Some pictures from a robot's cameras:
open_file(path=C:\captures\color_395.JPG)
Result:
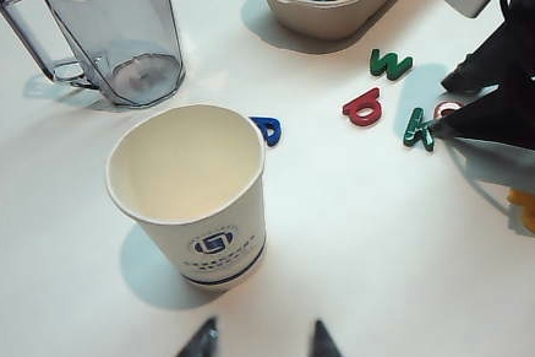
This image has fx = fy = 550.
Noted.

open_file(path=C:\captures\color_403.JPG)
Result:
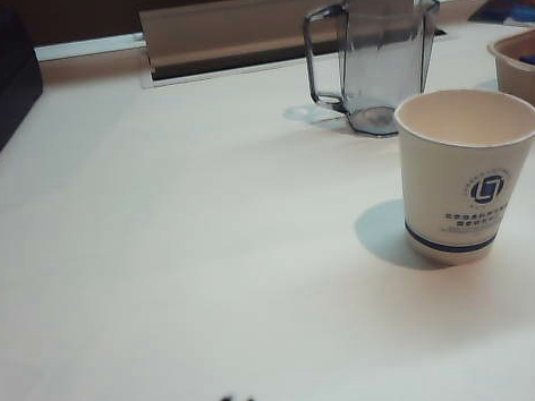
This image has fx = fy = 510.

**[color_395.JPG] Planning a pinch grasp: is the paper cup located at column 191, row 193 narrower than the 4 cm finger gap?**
No.

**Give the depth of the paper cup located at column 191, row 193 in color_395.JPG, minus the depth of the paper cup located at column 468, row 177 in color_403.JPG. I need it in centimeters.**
4.5 cm.

